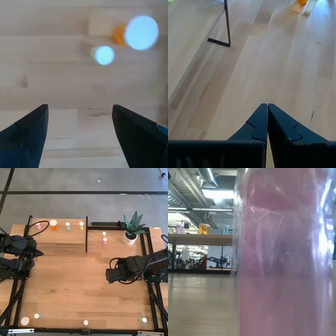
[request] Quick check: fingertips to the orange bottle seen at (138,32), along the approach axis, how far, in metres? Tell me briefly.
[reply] That'd be 0.118 m.
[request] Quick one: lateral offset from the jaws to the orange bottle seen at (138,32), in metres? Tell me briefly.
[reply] 0.084 m right, roughly.
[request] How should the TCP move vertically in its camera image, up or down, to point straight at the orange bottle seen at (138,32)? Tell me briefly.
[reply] Shift up.
